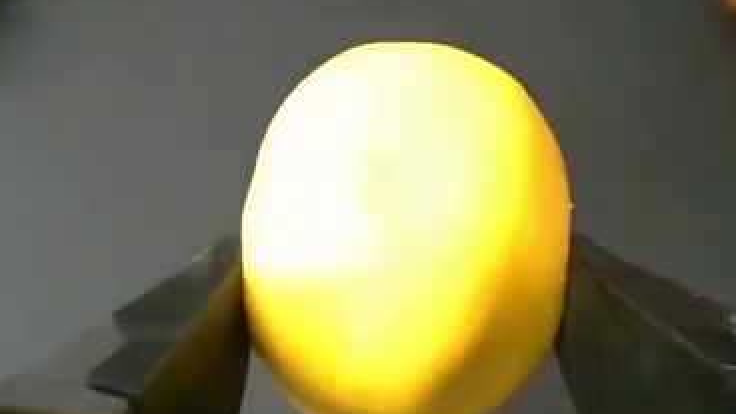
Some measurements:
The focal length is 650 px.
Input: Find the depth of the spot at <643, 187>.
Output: The depth is 246 mm.
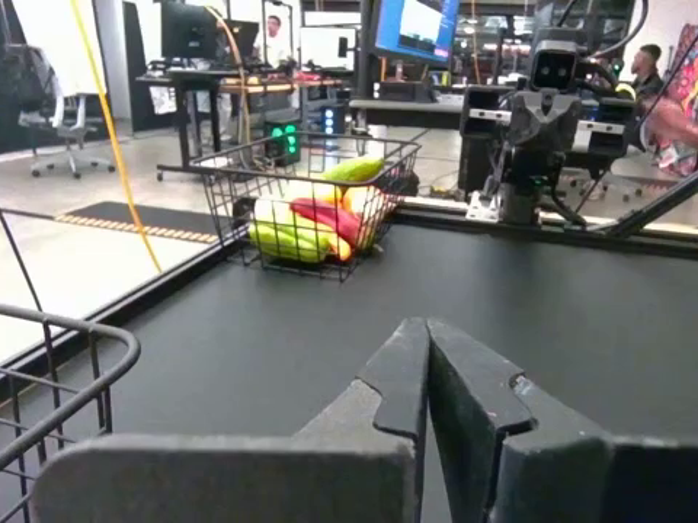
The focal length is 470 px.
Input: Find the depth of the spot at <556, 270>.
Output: The depth is 590 mm.
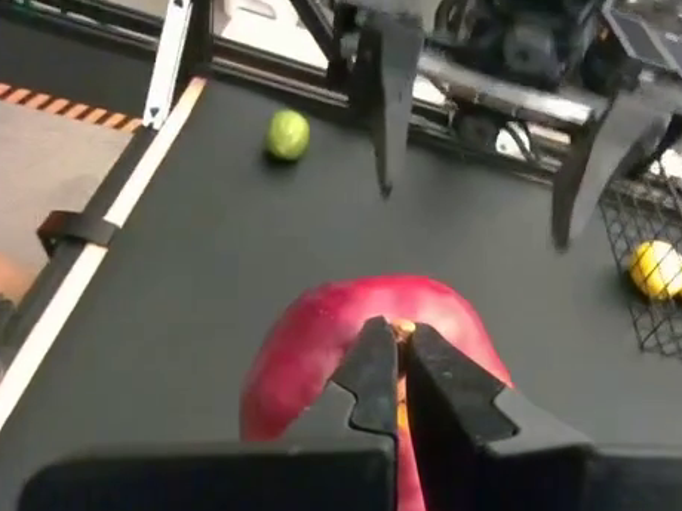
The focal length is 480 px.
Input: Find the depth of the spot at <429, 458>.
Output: The depth is 80 mm.
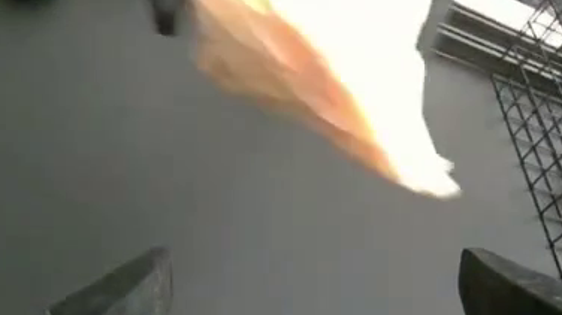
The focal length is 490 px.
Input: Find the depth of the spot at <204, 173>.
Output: The depth is 285 mm.
